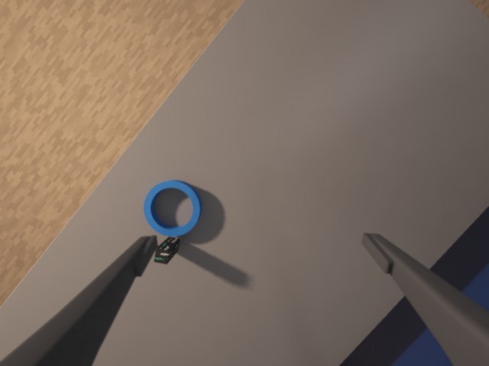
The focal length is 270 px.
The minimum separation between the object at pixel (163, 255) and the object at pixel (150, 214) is 0.8 centimeters.
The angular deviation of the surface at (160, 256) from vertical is 90°.
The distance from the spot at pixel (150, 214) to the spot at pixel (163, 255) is 8.3 centimeters.
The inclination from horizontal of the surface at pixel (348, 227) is 0°.
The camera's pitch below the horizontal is 86°.
